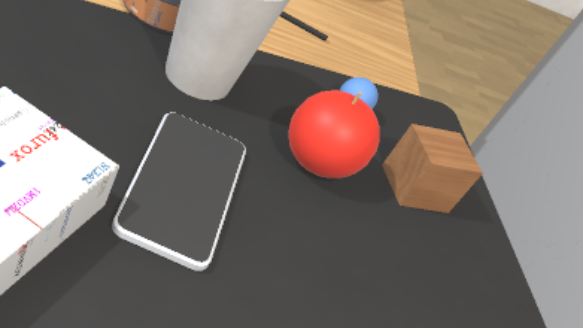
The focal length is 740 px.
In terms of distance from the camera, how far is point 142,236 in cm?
46.7

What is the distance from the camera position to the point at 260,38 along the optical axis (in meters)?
0.590

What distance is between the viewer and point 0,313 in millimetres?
389

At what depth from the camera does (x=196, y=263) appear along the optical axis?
0.472 m

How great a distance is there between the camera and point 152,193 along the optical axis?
501 millimetres

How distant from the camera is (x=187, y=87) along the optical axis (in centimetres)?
61.1

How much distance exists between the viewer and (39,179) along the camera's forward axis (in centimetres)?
42.2
